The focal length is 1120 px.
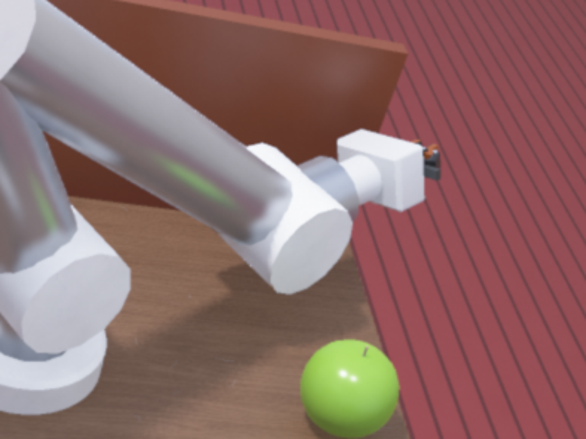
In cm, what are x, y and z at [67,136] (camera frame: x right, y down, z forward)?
(-14.9, -5.5, 74.6)

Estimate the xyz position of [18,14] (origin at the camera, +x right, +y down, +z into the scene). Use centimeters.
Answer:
(-15.3, -11.4, 63.1)

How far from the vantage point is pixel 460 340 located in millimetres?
2187

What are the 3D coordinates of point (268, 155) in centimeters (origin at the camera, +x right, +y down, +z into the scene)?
(-2.2, -5.7, 99.6)

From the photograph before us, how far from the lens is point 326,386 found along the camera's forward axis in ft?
2.933

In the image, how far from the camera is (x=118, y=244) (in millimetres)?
1061

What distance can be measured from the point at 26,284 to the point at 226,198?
6.84 inches

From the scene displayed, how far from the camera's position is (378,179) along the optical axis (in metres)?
1.052

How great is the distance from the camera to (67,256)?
79.2 cm

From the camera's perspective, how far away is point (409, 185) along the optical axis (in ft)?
3.461

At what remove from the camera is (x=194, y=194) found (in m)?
0.853

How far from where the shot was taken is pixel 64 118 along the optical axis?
72.3cm

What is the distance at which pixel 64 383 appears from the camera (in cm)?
85.4
